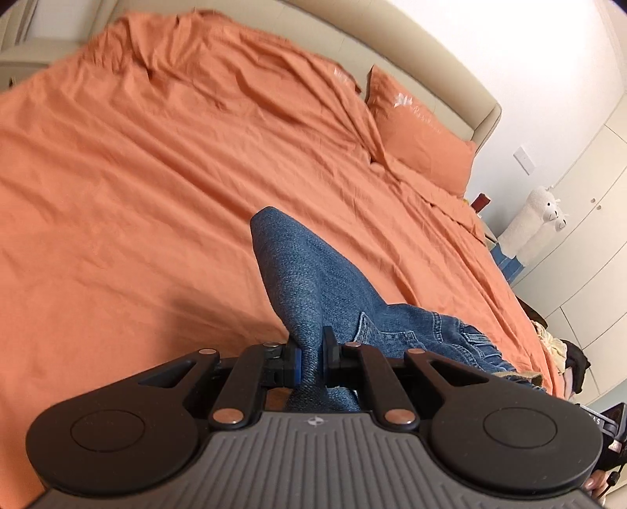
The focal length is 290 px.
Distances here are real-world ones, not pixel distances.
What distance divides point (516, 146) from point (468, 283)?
57.71 inches

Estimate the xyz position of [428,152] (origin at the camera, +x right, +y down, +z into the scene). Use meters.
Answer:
(0.458, -0.423, 1.033)

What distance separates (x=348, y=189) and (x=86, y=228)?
20.86 inches

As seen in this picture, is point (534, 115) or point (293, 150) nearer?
point (293, 150)

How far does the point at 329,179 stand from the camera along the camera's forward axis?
614mm

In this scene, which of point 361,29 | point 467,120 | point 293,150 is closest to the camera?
point 293,150

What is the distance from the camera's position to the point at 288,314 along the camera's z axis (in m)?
0.13

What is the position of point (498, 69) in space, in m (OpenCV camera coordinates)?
(0.979, -1.003, 1.053)

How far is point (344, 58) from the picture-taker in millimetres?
933

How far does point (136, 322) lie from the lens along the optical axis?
9.25 inches

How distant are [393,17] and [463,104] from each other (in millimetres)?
578

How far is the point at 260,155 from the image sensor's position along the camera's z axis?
0.54 metres

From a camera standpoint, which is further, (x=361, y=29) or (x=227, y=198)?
(x=361, y=29)

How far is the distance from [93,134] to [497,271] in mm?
1224

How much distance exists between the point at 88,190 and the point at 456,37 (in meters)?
1.50

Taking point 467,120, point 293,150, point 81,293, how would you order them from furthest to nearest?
point 467,120
point 293,150
point 81,293

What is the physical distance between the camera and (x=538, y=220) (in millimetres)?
1417

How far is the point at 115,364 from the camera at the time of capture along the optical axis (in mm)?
200

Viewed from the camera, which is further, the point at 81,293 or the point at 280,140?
the point at 280,140

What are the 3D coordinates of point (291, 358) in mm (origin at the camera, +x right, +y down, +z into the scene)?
(-8, 37, 105)

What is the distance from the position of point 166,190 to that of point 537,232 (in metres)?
2.02

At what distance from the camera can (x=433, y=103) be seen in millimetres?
1137

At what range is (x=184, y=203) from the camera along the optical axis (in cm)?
34.9
